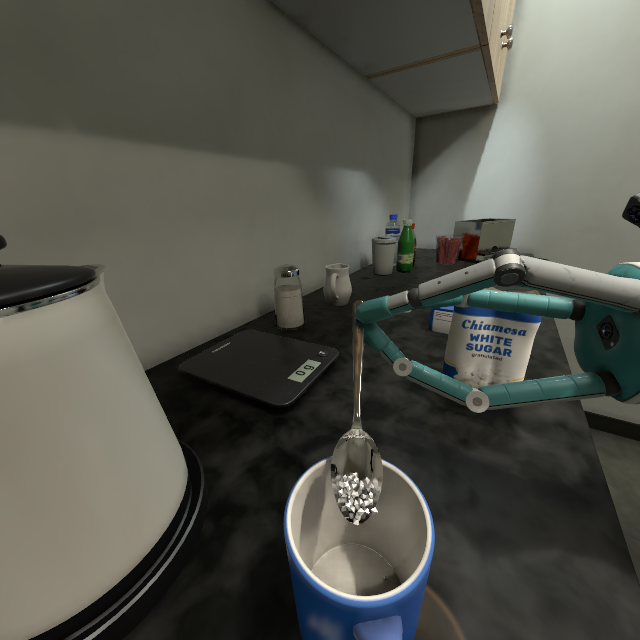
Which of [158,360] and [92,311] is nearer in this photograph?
[92,311]

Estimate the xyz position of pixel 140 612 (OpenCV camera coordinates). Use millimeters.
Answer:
(-117, 190, 186)

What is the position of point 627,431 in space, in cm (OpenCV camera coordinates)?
(147.9, 53.6, 137.4)

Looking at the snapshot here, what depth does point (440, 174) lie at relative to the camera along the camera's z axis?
4.712 feet

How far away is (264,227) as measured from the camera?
66.3cm

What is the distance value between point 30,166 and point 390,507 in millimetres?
506

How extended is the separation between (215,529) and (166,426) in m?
0.098

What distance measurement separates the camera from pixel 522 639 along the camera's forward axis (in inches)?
6.90

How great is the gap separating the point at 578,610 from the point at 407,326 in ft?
1.523

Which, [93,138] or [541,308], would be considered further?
[93,138]

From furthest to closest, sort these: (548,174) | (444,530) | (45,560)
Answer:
(548,174), (444,530), (45,560)

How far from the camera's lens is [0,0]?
0.956 ft

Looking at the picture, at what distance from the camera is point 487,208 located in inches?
54.36

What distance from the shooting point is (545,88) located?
3.762ft

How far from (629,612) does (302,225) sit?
78.8 centimetres

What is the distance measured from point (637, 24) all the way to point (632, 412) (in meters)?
1.547

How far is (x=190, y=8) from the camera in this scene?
0.445 metres

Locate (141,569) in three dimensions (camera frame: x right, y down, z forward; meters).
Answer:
(-0.121, 0.169, 0.194)

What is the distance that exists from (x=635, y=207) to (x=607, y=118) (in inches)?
57.48

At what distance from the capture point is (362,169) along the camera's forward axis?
3.361 ft

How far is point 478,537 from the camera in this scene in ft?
0.750

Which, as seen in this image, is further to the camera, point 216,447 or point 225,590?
point 216,447

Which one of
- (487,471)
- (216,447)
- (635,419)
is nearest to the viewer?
(487,471)
